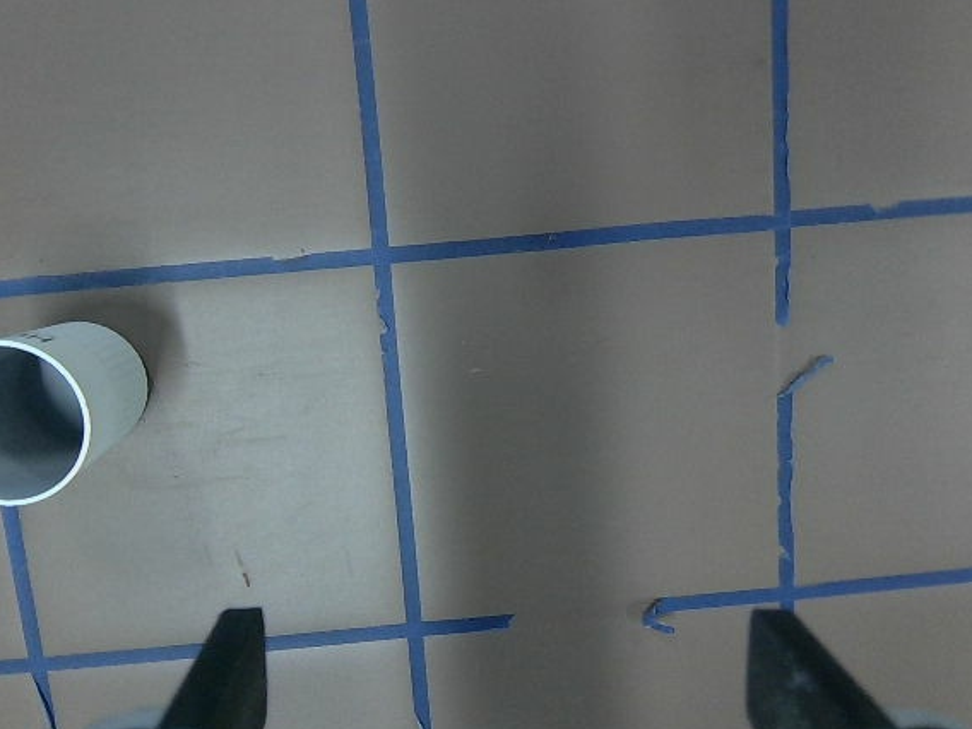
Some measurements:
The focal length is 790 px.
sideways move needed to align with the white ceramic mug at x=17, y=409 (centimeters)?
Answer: Left by 25.7 cm
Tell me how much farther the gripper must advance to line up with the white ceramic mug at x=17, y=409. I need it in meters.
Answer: 0.294 m
